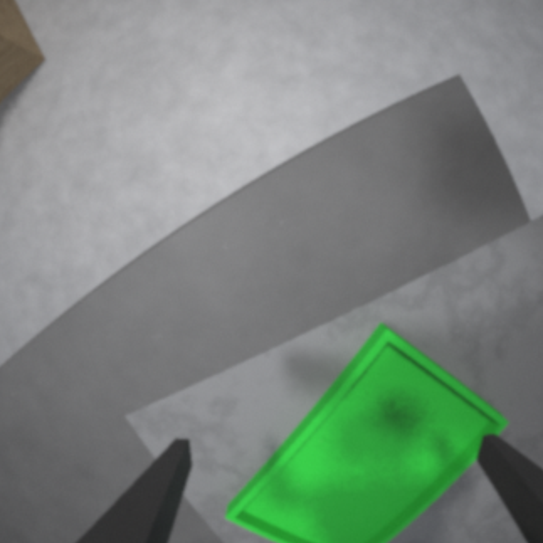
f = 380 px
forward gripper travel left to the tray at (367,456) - 110mm
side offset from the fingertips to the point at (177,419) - 94mm to the left
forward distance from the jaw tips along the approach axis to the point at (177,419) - 114mm
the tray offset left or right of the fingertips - 39mm to the right
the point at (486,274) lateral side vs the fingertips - Right
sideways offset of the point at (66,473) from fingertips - 205mm to the left
